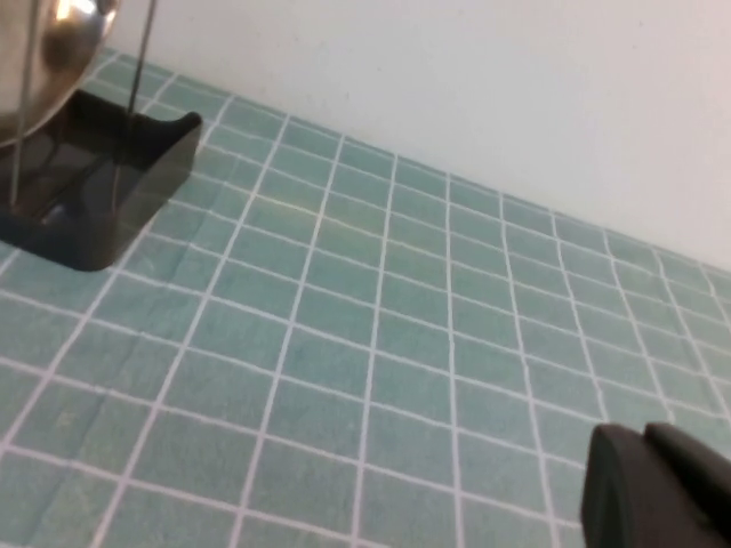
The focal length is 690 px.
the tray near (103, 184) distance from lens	41.6 cm
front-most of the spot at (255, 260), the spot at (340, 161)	The spot at (255, 260)
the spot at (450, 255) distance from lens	49.0 cm
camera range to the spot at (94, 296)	34.7 cm
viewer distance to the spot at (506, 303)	46.8 cm
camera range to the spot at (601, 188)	59.1 cm
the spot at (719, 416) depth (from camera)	45.0 cm
